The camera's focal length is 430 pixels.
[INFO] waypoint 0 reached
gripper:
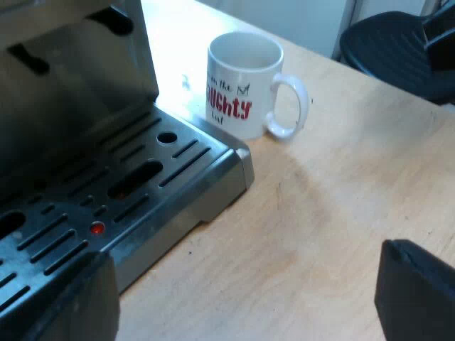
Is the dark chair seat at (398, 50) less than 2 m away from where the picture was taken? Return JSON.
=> {"value": true}
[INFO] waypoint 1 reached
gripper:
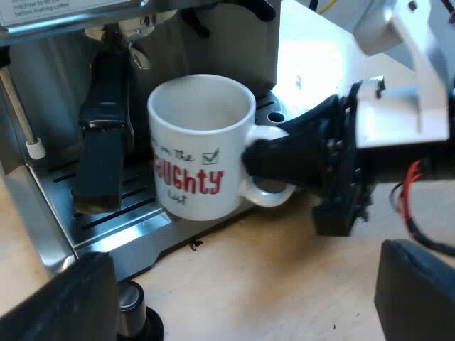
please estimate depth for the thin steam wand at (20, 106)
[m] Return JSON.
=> {"value_m": 0.332}
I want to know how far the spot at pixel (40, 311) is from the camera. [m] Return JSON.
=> {"value_m": 0.085}
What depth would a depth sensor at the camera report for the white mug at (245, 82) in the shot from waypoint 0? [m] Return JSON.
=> {"value_m": 0.432}
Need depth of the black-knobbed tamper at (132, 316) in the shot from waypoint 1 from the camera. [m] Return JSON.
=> {"value_m": 0.296}
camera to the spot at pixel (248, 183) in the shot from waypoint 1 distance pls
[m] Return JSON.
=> {"value_m": 0.351}
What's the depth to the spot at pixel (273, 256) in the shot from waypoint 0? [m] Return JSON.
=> {"value_m": 0.388}
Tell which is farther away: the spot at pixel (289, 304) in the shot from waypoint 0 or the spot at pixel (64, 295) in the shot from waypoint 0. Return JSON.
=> {"value": "spot at pixel (289, 304) in the shot from waypoint 0"}
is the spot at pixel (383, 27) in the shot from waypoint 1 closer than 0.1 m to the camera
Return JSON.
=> {"value": false}
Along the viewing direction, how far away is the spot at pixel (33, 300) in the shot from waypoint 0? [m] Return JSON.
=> {"value_m": 0.089}
